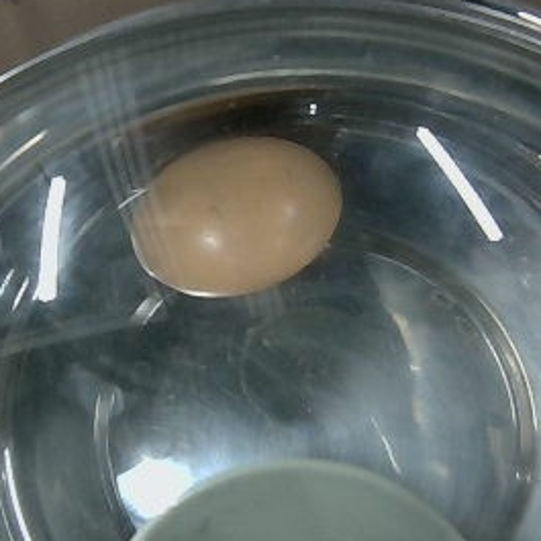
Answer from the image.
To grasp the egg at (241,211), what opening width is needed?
5.8cm
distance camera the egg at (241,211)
24.9cm
